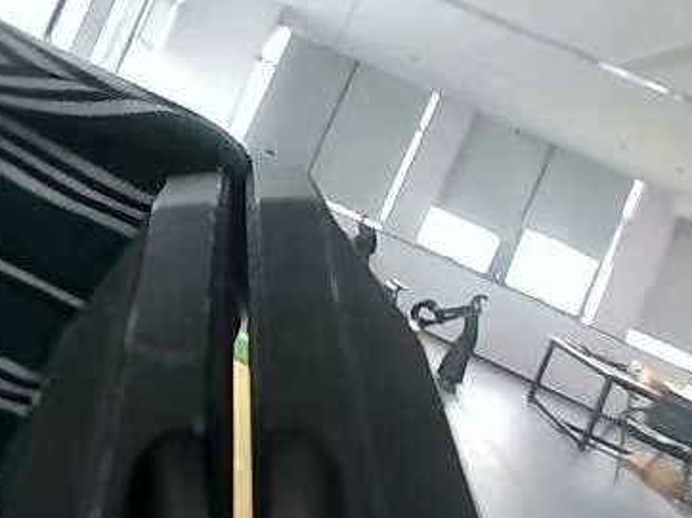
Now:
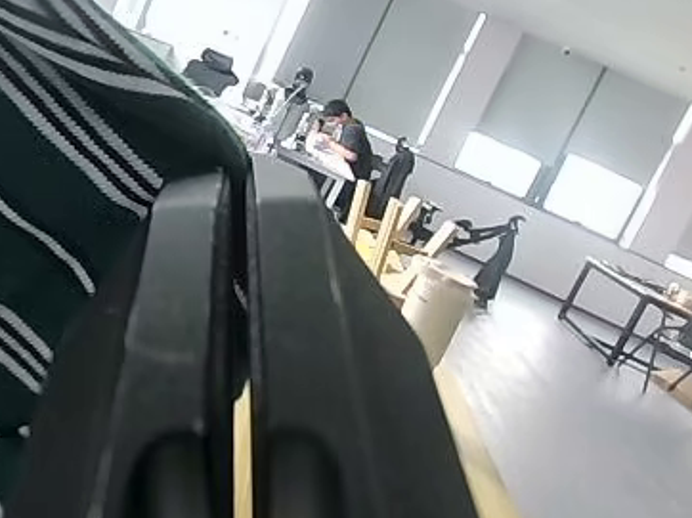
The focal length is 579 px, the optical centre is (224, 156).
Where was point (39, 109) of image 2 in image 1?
moved
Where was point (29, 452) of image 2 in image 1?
on the gripper
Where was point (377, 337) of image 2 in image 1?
on the gripper
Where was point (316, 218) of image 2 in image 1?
on the gripper
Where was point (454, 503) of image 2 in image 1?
on the gripper
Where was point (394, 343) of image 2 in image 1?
on the gripper
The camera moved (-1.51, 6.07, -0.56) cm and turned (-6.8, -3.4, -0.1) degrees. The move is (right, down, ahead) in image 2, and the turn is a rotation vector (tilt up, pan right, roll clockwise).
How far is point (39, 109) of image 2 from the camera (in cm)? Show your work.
In image 1: it moved, so can't triangulate
Depth: about 10.9 cm
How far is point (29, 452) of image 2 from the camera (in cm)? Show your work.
In image 1: it moves with the camera, so can't triangulate
Depth: about 6.2 cm
